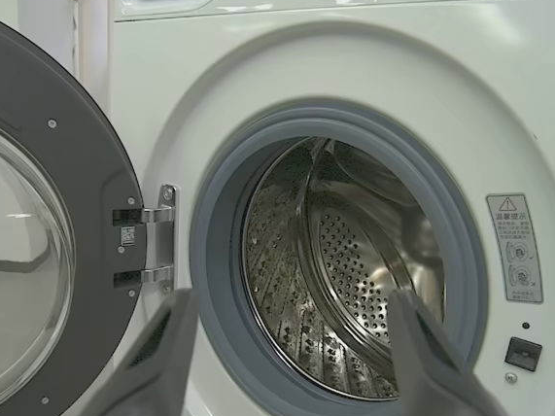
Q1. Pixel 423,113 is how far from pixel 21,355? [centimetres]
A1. 44.3 centimeters

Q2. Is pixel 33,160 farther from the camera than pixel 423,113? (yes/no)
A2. yes

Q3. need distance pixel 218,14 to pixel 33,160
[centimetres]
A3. 22.3 centimeters

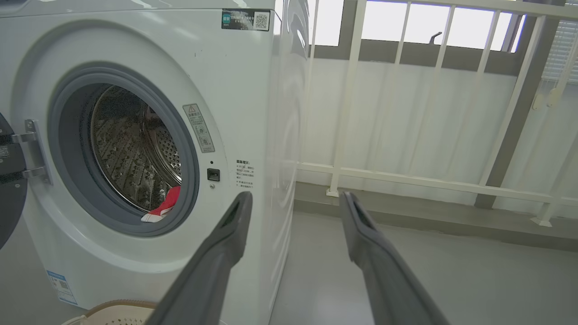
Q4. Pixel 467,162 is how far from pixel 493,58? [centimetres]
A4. 49.4 centimeters

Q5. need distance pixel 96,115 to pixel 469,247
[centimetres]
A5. 147.7 centimeters

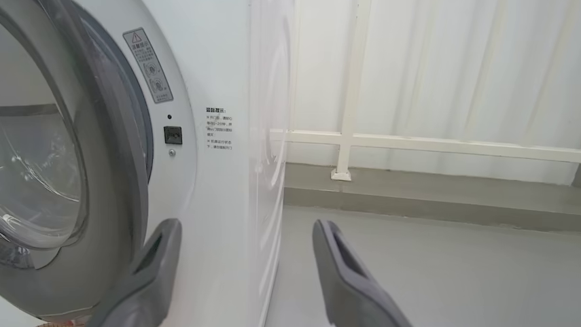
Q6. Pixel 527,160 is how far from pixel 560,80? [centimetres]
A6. 29.1 centimeters

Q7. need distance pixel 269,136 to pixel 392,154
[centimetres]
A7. 96.6 centimeters

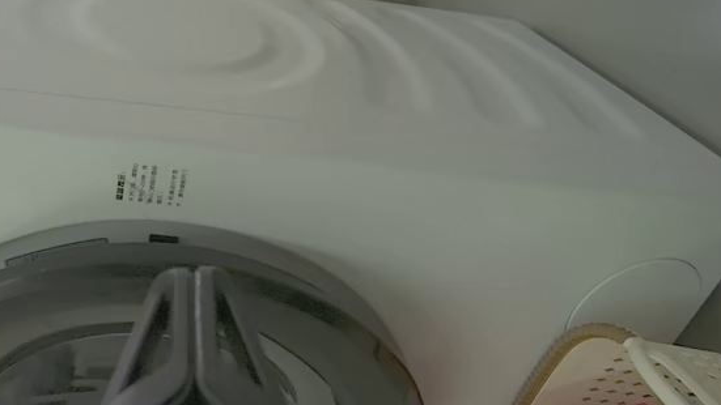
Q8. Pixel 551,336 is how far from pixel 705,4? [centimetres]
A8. 33.2 centimeters

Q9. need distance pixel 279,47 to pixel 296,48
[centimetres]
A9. 1.5 centimeters

